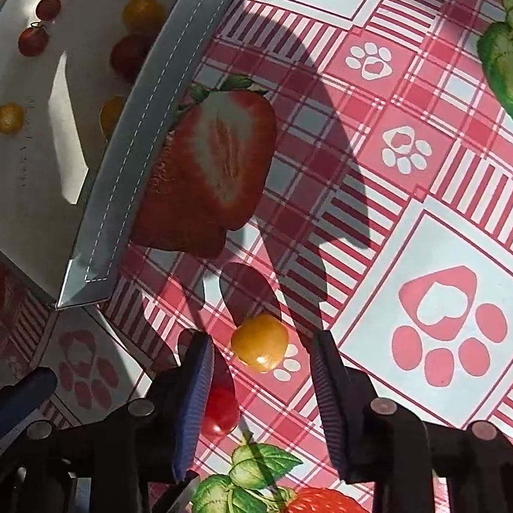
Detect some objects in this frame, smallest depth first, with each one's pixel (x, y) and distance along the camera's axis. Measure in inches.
- yellow tomato: [261, 342], 4.9 in
- red tomato: [222, 413], 5.0 in
- yellow tomato: [110, 112], 5.2 in
- red tomato: [128, 57], 5.3 in
- red tomato: [34, 40], 6.4 in

